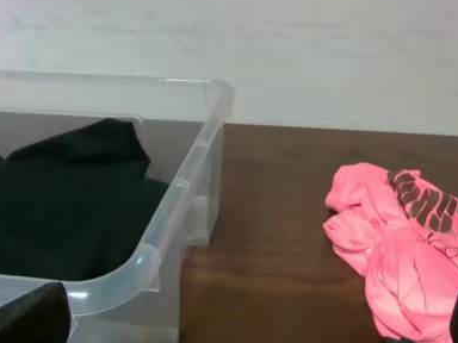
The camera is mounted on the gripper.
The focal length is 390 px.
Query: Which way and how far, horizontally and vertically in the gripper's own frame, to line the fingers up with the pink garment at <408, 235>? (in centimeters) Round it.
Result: right 12 cm and down 11 cm
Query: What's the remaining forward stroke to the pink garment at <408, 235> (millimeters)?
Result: 205 mm
